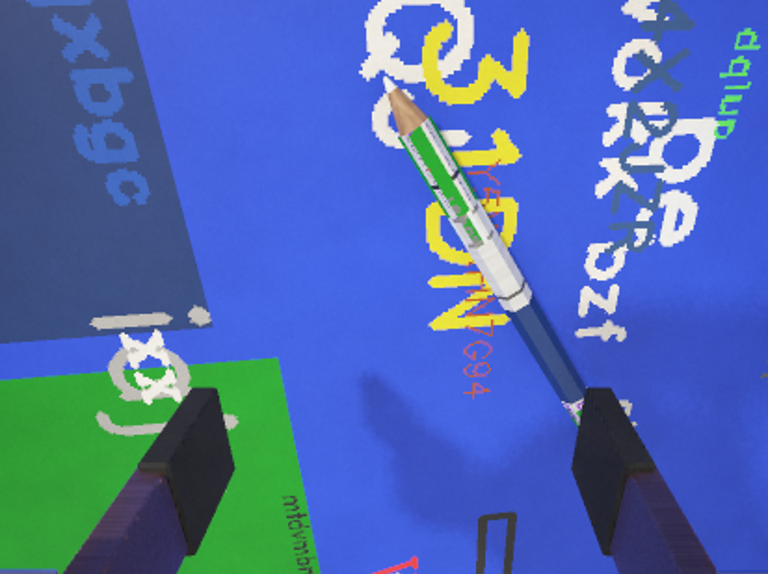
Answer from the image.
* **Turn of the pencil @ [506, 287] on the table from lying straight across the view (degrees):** 56°
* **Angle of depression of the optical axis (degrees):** 65°
